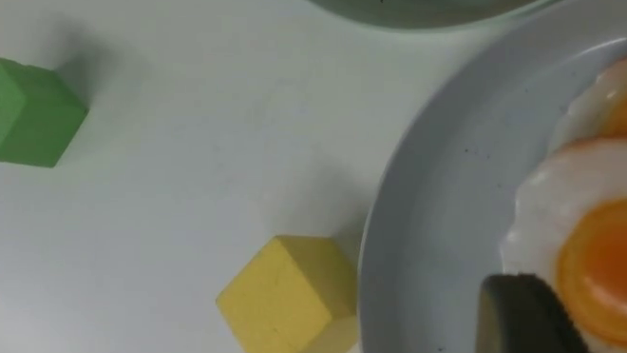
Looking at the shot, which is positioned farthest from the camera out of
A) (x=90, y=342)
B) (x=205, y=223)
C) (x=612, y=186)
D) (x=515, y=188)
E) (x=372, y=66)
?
(x=90, y=342)

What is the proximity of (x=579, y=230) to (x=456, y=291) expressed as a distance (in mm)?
51

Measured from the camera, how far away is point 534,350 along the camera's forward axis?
0.095 meters

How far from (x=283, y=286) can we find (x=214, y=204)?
75 millimetres

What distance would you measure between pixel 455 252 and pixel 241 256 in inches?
3.53

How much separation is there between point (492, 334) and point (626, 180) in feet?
0.521

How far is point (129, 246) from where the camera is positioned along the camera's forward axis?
367 mm

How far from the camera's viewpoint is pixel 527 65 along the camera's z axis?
0.271 m

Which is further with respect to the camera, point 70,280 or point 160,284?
point 70,280

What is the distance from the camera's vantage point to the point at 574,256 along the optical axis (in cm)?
24.7

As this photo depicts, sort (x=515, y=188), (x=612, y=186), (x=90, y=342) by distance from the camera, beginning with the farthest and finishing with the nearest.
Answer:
(x=90, y=342)
(x=515, y=188)
(x=612, y=186)

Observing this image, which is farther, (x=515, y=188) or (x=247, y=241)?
(x=247, y=241)

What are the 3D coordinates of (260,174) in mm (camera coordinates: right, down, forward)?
(-20, -1, 334)

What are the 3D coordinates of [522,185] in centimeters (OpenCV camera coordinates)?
(6.6, 0.3, 27.7)

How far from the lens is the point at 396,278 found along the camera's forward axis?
28.7cm

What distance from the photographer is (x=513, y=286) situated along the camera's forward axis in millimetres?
107

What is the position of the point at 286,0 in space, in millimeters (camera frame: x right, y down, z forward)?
(-11, -69, 335)

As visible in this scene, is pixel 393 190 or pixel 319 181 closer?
pixel 393 190

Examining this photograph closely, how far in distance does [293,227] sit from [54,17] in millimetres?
174

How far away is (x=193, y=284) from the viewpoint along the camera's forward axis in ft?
1.139

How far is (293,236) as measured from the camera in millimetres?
324

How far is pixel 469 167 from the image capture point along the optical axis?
0.284 m

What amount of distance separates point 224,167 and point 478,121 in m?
0.110
